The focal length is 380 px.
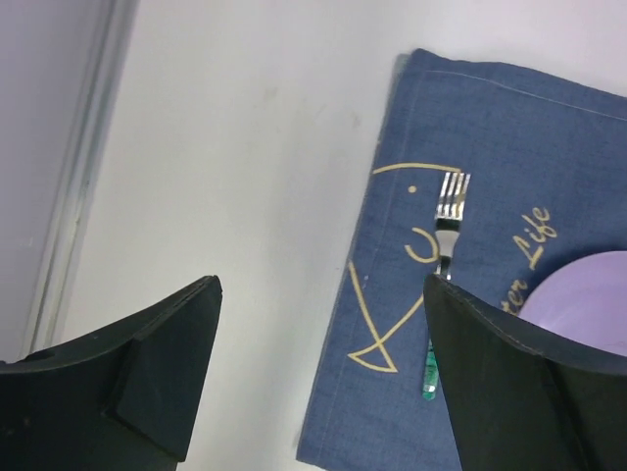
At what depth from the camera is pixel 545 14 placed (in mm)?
361

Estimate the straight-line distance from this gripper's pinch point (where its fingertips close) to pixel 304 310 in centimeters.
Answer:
23.6

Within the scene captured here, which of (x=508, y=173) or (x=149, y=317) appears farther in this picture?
(x=508, y=173)

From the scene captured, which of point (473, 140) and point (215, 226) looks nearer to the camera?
point (473, 140)

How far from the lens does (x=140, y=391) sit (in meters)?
0.085

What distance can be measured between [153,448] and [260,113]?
0.345 meters

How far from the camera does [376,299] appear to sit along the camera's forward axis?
369 mm

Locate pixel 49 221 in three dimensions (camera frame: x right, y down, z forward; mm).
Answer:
(-295, -16, 415)

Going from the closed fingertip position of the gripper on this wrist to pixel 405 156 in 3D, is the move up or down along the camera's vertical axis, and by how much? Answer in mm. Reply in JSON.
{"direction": "up", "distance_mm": 96}

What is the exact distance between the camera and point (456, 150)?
14.29 inches

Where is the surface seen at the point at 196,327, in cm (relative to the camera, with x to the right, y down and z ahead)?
(-3.9, 2.9, 12.2)

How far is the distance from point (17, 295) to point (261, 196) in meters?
0.293

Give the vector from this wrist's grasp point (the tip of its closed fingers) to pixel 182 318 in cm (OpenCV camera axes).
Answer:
(-4.0, 0.5, -3.9)

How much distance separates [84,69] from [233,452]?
17.28 inches

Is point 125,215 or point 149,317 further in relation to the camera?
point 125,215

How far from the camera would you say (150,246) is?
0.395 meters

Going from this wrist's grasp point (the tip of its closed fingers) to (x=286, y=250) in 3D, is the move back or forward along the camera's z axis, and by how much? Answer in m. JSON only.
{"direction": "forward", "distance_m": 0.232}

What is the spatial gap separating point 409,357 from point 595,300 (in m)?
0.178

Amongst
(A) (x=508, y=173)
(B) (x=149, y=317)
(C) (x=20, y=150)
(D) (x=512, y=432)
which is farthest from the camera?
(C) (x=20, y=150)

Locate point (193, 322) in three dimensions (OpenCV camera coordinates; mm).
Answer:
(-39, 27, 119)

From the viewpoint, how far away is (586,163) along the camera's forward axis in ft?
1.153

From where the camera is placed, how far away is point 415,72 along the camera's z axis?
0.365 meters

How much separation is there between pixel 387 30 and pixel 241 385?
38.1 centimetres

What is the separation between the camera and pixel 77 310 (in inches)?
15.80

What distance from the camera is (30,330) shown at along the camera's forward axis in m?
0.409

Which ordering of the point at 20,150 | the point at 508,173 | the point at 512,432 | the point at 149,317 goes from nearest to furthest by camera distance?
the point at 512,432 < the point at 149,317 < the point at 508,173 < the point at 20,150

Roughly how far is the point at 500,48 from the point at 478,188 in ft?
0.451
